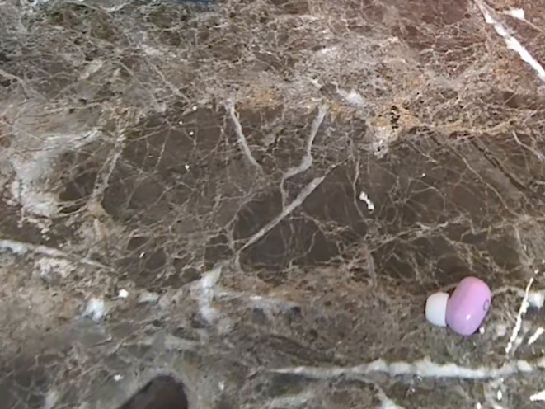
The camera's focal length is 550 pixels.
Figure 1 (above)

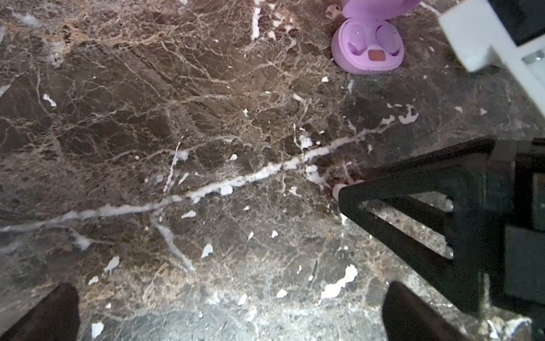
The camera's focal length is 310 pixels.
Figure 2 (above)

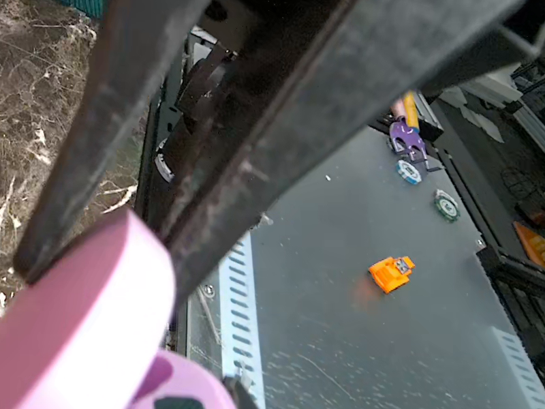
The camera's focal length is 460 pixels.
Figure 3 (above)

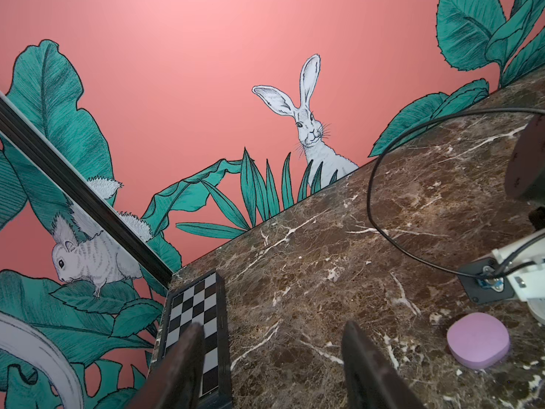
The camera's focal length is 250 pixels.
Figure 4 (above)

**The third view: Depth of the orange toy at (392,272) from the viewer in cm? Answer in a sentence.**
From the lens, the orange toy at (392,272) is about 59.9 cm away.

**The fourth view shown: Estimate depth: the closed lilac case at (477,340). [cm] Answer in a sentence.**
The closed lilac case at (477,340) sits 27.6 cm from the camera.

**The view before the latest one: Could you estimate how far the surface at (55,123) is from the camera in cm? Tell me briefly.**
The camera depth at the surface at (55,123) is 43.4 cm.

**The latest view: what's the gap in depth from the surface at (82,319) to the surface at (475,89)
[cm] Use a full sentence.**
The depth of the surface at (475,89) minus the depth of the surface at (82,319) comes out to 15.6 cm.

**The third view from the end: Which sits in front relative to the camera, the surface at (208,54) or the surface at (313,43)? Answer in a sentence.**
Between the surface at (208,54) and the surface at (313,43), the one closer to the camera is the surface at (208,54).

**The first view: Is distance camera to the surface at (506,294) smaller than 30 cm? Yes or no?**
Yes.

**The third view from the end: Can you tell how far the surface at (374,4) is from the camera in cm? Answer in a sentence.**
The distance from the camera to the surface at (374,4) is 22.4 cm.

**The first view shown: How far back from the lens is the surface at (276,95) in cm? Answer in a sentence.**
As far as I can tell, the surface at (276,95) is 28.3 cm from the camera.

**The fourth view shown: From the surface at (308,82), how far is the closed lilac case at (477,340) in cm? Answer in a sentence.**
Taking depth into account, the surface at (308,82) and the closed lilac case at (477,340) are 51.4 cm apart.

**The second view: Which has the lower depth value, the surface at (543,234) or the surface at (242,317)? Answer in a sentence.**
Of the two, the surface at (543,234) and the surface at (242,317), the one nearest the camera is the surface at (543,234).

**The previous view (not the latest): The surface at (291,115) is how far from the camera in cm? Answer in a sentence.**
The distance from the camera to the surface at (291,115) is 7.0 cm.

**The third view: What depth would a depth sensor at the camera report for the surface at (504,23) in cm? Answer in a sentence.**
The range from the camera to the surface at (504,23) is 10.5 cm.

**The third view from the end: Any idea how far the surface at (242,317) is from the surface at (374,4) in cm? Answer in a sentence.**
The surface at (242,317) and the surface at (374,4) sit about 21.7 cm from each other.

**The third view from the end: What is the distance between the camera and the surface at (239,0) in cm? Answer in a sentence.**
Measured from the camera, the surface at (239,0) is 22.0 cm away.

